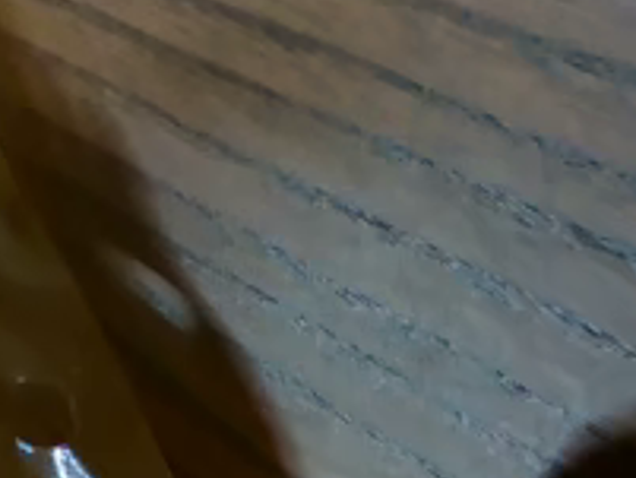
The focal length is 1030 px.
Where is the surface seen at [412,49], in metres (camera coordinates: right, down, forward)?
(0.008, -0.016, 0.091)

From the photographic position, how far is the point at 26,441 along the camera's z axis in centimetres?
11.6

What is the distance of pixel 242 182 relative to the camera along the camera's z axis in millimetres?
105

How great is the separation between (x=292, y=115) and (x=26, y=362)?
0.04 m

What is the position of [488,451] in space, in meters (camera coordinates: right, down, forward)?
(0.015, 0.020, 0.105)

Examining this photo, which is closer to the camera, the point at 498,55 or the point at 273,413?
the point at 498,55

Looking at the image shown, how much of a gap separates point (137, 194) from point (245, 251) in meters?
0.01

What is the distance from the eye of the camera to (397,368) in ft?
0.35

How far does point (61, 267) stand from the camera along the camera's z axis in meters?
0.12

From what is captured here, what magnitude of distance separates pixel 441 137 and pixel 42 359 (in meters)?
0.05

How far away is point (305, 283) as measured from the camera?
0.11 meters

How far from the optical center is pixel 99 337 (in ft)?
0.39

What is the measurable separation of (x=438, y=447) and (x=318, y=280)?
2.0 cm

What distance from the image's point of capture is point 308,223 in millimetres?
103

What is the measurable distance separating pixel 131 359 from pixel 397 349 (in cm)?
3.4

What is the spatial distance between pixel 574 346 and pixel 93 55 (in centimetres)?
5.3

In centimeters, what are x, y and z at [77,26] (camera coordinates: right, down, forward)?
(-2.5, -2.2, 10.5)

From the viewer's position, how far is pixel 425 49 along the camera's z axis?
0.298 ft

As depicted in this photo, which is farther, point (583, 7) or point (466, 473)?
point (466, 473)

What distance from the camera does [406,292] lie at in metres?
0.10
